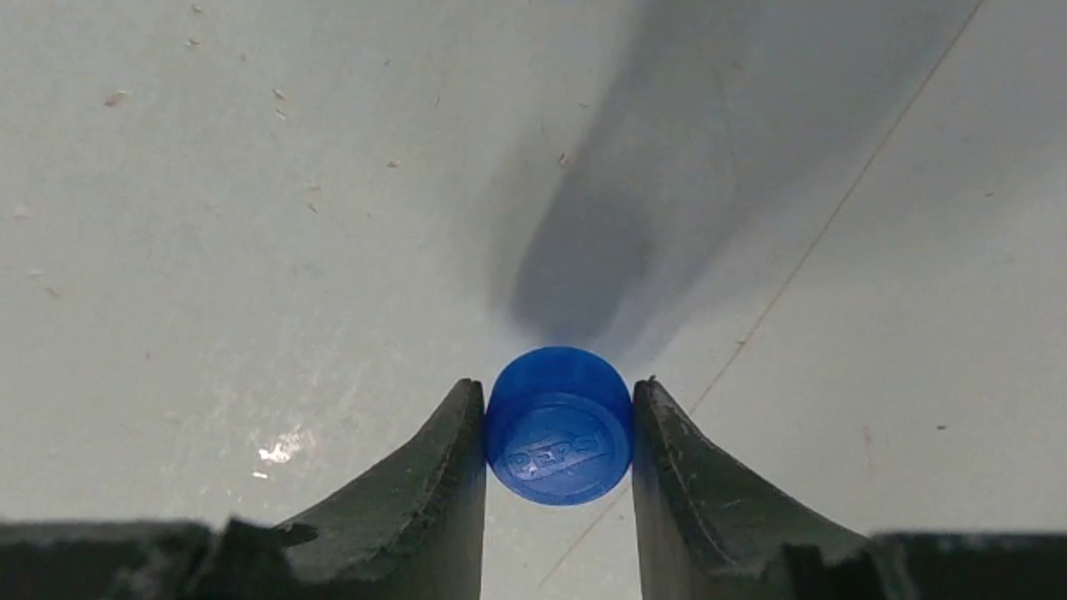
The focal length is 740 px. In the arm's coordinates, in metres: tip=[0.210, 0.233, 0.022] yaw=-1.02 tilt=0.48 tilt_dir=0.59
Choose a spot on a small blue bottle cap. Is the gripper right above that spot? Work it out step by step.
Small blue bottle cap: pixel (560, 408)
Spot straight below the gripper: (560, 399)
Error right in the picture ≈ 0.000 m
Error up in the picture ≈ 0.008 m
Picture right, in the arm's axes = (cos(yaw), sin(yaw)) = (cos(-1.02), sin(-1.02)) = (0.523, -0.852)
Picture up, in the arm's axes = (-sin(yaw), cos(yaw)) = (0.852, 0.523)
Move = error right · picture right + error up · picture up = 0.000 · (0.523, -0.852) + 0.008 · (0.852, 0.523) = (0.007, 0.004) m
Target = tip + move = (0.210, 0.233) + (0.007, 0.004) = (0.217, 0.237) m
Length of the move = √(0.007² + 0.004²) = 0.008 m
Lined up (within 0.02 m)? 0.008 < 0.02, so yes
